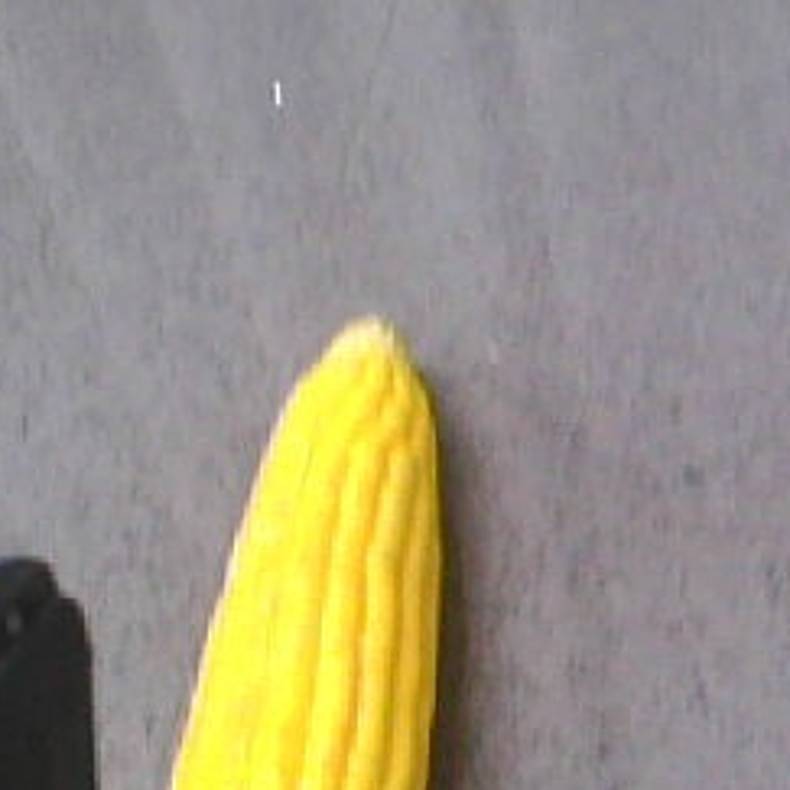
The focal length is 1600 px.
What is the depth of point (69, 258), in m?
0.548
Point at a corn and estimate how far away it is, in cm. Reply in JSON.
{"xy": [300, 765], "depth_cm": 31.6}
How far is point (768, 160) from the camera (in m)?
0.547
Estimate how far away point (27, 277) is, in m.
0.542
